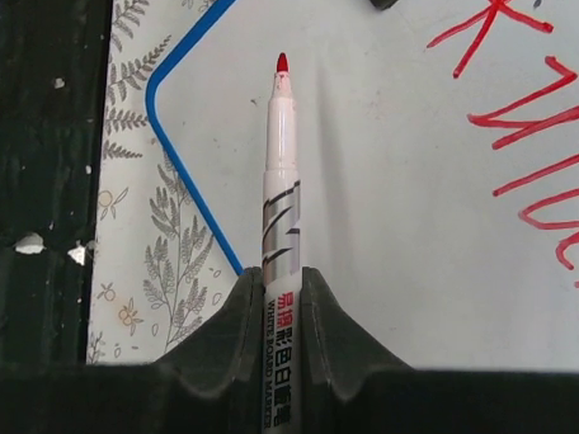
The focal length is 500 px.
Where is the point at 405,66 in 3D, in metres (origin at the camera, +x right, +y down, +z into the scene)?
(0.037, -0.048, 0.160)

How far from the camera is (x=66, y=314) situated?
272 mm

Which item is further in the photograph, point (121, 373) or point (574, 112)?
point (574, 112)

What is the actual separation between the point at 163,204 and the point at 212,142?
2.20 inches

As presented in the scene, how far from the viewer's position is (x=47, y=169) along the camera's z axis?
27.6 cm

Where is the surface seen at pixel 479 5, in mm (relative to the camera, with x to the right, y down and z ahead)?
(53, -60, 139)

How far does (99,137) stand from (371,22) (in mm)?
176

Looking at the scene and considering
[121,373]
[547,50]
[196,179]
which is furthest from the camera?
[196,179]

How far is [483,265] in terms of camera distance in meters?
0.17

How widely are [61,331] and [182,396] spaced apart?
0.27 m

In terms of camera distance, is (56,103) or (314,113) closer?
(314,113)

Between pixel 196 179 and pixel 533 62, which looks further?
pixel 196 179

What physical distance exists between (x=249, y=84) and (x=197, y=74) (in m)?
0.03

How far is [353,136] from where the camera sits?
0.600 feet

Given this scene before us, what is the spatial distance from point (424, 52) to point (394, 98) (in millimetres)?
18

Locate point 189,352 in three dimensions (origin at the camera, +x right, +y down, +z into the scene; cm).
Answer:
(-1.6, 2.2, 8.2)

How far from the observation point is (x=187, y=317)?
26.6cm

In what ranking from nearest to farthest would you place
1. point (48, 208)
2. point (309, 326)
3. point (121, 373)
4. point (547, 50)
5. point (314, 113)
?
point (121, 373) → point (309, 326) → point (547, 50) → point (314, 113) → point (48, 208)

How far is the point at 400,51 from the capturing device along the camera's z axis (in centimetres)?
15.9

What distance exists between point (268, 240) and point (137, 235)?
0.535 feet

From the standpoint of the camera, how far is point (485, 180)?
157 mm

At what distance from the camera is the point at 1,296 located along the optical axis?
273mm

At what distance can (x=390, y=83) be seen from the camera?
0.543 feet
